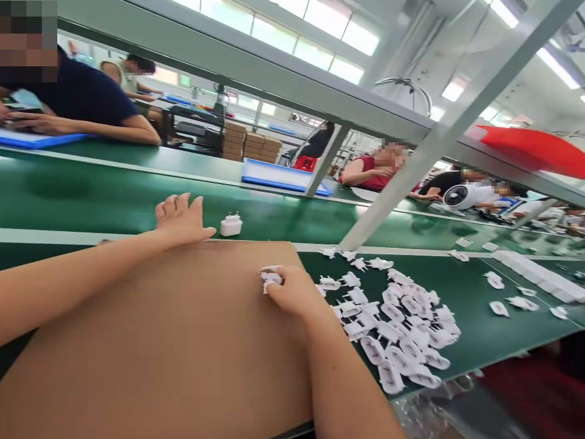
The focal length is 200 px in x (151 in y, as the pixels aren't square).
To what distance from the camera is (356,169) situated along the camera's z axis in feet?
4.596

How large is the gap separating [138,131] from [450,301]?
148.2cm

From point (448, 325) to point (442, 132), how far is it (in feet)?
1.722

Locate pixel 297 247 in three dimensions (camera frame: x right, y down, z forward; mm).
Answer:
(16, 100, 544)

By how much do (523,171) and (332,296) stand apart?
0.753 meters

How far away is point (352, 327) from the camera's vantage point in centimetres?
36.3

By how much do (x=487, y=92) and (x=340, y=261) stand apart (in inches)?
20.37

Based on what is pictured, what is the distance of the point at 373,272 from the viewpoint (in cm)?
53.5

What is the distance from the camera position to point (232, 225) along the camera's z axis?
0.512 m

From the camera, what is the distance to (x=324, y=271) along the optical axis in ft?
1.599

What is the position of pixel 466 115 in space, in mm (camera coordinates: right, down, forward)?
(301, -239, 323)

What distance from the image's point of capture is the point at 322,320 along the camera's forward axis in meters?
0.266

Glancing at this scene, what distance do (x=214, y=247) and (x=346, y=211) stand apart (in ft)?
2.761

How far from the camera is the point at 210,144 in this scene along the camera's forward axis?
3.329m

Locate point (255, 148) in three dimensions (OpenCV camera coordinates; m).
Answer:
(-0.567, -1.471, 3.166)

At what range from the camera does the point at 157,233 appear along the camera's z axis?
36.5 centimetres

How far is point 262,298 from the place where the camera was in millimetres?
371
